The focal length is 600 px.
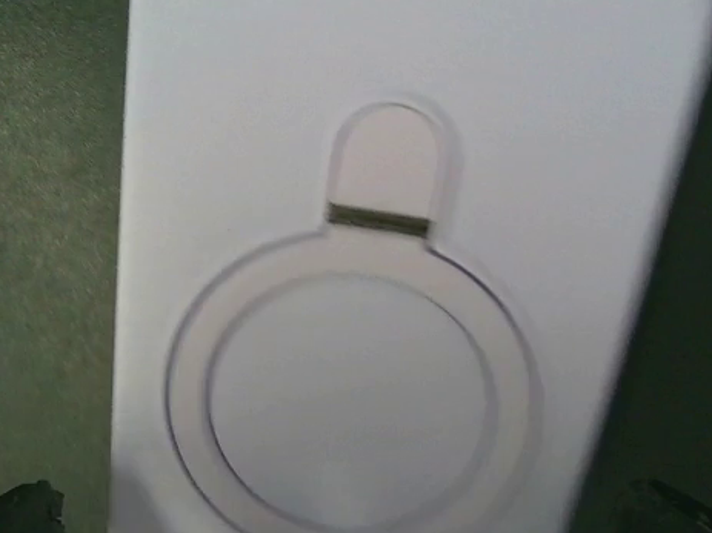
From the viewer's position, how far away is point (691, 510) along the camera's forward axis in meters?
0.079

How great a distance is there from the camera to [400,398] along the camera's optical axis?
0.099 m

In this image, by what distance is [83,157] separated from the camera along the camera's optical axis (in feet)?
0.315

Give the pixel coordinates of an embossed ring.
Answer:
[188, 395]

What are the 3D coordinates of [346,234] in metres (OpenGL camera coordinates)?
(-0.002, 0.005, -0.095)

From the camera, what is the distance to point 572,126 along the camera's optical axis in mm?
92

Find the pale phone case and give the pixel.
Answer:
(403, 241)

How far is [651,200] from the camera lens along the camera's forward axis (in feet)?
0.305

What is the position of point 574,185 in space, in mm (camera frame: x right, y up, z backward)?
(33, 12, -93)

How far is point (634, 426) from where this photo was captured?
0.100 m

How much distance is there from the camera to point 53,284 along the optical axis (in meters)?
0.101

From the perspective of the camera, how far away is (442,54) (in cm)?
9.0

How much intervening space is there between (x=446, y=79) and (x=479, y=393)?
50mm

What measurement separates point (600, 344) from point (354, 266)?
0.134ft

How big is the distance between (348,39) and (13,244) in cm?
6.5

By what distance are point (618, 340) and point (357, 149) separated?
50mm
